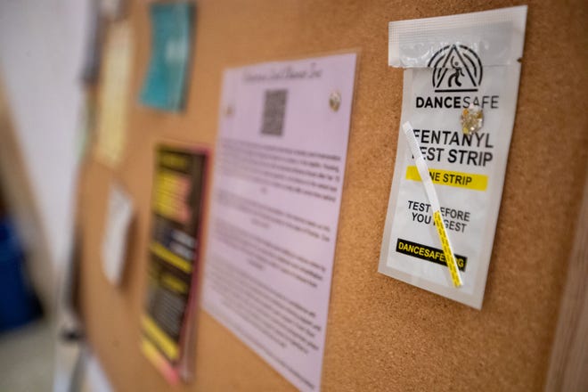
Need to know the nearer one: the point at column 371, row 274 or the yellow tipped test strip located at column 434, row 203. yellow tipped test strip located at column 434, row 203
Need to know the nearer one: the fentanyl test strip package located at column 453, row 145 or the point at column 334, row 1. fentanyl test strip package located at column 453, row 145
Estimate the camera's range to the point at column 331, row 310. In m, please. 0.256
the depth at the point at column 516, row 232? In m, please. 0.180
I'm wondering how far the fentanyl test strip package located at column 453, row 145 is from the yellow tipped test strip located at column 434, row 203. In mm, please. 30
